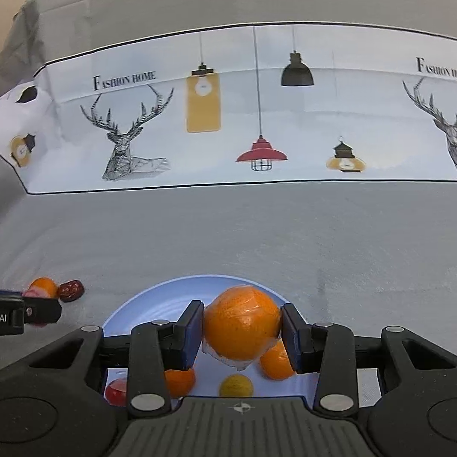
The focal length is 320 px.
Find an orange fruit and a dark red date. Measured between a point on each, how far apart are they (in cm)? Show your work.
Orange fruit: pixel (242, 323), depth ≈ 12.8 cm
Dark red date: pixel (70, 290), depth ≈ 32.4 cm
Offset across the image ≈ 19.5 cm
Depth offset = 32.4 - 12.8 = 19.6 cm
Straight-line distance = √(offset across the image² + depth offset²) = √(19.5² + 19.6²) = 27.6 cm
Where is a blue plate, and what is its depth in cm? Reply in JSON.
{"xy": [165, 300], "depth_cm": 30.6}
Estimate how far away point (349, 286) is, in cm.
31.5
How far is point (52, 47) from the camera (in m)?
0.491
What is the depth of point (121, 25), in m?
0.488
